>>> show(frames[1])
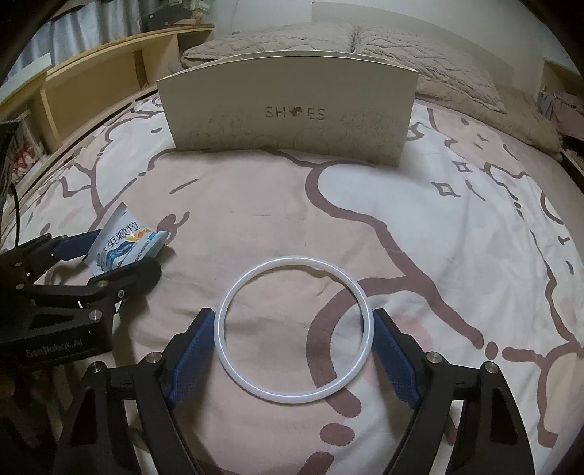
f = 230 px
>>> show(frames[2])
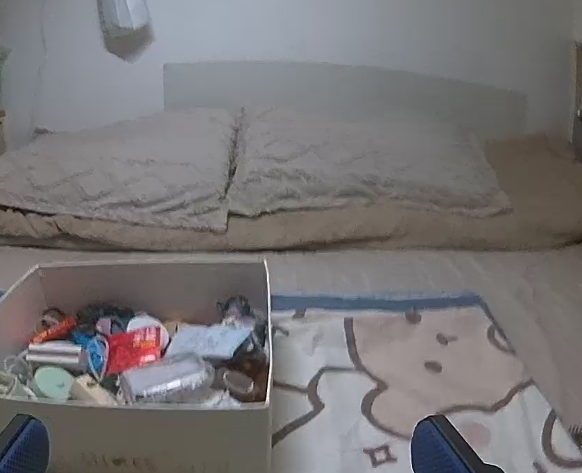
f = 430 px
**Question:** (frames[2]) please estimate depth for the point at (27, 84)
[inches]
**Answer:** 44.7 inches

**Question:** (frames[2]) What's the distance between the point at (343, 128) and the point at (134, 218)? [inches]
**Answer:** 21.3 inches

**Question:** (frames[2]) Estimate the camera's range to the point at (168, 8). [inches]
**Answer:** 43.7 inches

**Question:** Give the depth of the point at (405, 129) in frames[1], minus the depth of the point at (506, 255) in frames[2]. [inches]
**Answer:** -28.1 inches

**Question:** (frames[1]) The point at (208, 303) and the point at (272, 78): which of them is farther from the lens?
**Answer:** The point at (272, 78)

